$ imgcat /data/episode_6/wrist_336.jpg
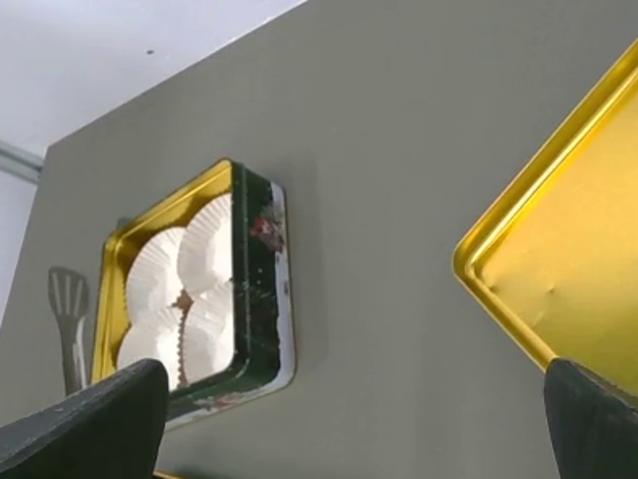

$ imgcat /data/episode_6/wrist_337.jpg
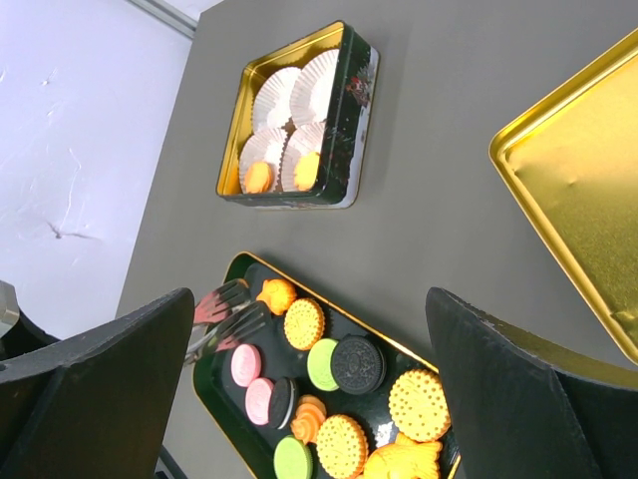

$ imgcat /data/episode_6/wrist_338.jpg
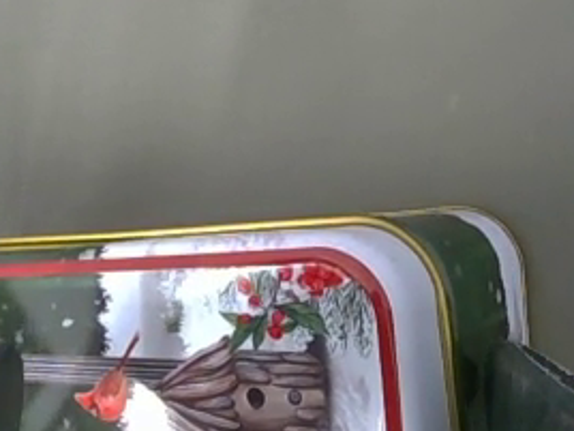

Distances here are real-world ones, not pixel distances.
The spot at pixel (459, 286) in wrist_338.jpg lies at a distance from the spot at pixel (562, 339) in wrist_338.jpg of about 2.1 inches.
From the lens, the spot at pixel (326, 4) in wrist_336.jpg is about 22.2 inches away.
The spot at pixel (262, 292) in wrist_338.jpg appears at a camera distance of 5.2 inches.
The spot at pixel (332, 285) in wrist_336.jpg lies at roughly 17.4 inches from the camera.
